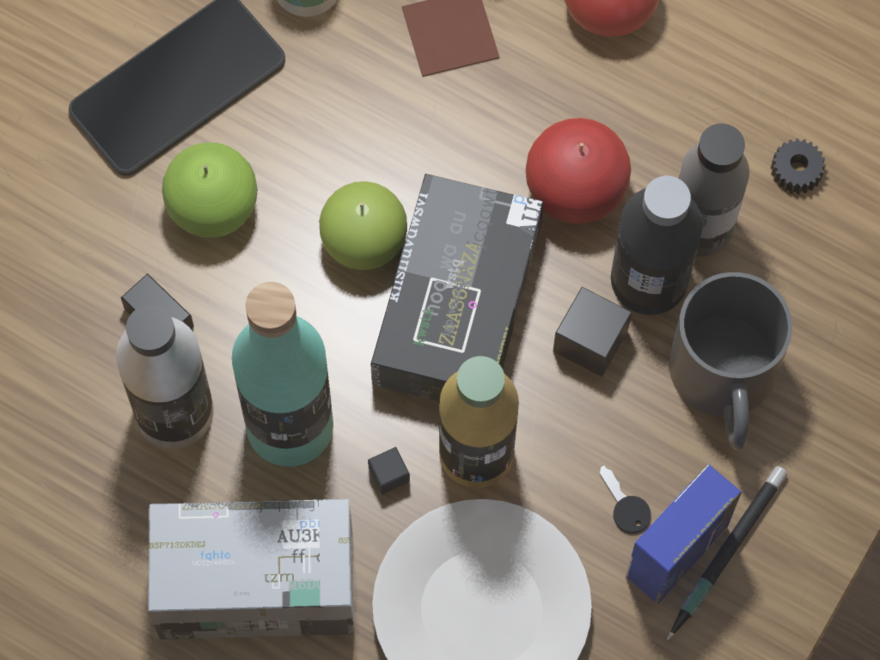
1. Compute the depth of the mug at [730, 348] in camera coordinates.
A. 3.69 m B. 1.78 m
B. 1.78 m
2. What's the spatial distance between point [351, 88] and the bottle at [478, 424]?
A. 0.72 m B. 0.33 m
B. 0.33 m
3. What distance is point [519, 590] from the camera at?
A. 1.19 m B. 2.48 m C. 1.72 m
C. 1.72 m
